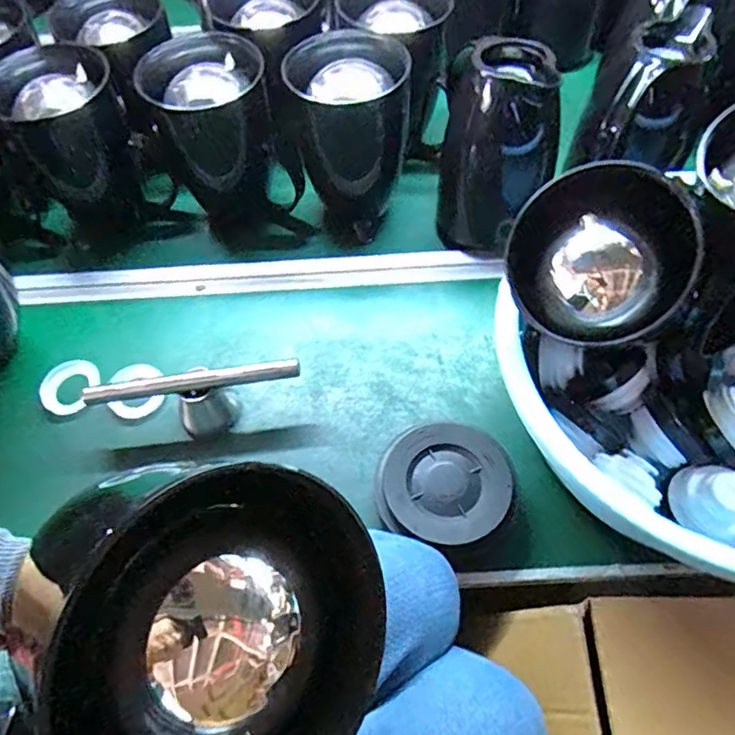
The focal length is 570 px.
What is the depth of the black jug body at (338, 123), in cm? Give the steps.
Edges: (343, 28), (343, 246)
True size ≈ 25.0 cm
Size in pixels = 246 - 28 = 218 px
Depth = focal length * true size / size in pixels = 570 * 25.0 / 218 = 65.4 cm
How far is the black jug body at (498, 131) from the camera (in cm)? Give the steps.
Edges: (510, 36), (489, 253)
True size ≈ 23.9 cm
Size in pixels = sqrt((510 - 489)^2 + (253 - 36)^2) = 218 px
Depth = focal length * true size / size in pixels = 570 * 23.9 / 218 = 62.5 cm
